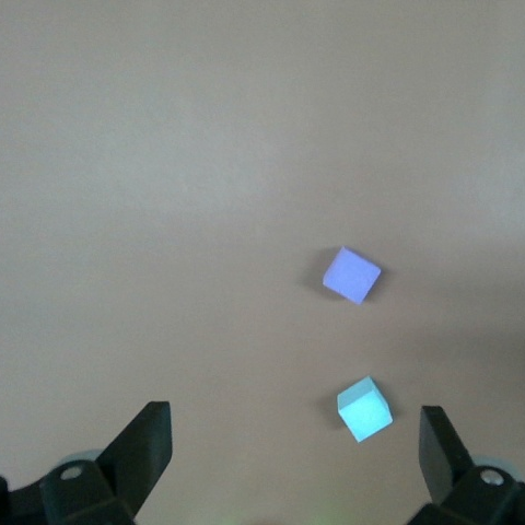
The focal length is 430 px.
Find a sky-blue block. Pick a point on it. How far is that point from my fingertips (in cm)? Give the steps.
Where the fingertips would meet: pixel (296, 427), depth ≈ 16.4 cm
Sky-blue block: pixel (364, 410), depth ≈ 63.4 cm
Ahead = object depth - fingertip depth = 63.4 - 16.4 = 47.0 cm
Right of the fingertips ≈ 7.3 cm
Down from the fingertips ≈ 15.3 cm
Straight-line distance = √(ahead² + right² + down²) = √(47.0² + 7.3² + 15.3²) = 50.0 cm
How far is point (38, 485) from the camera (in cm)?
10.9
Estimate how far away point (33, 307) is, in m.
0.673
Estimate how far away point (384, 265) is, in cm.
66.6
